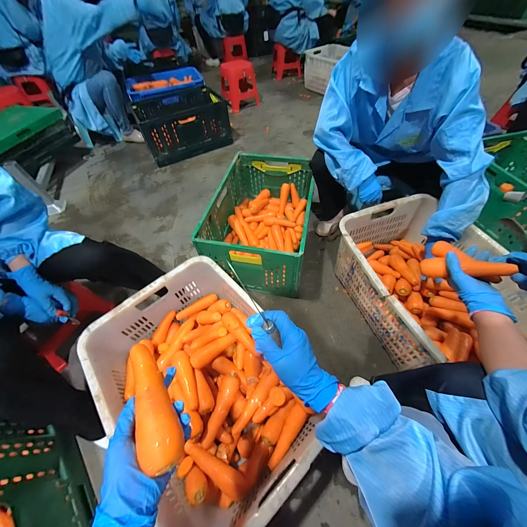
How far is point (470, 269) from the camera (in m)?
0.450
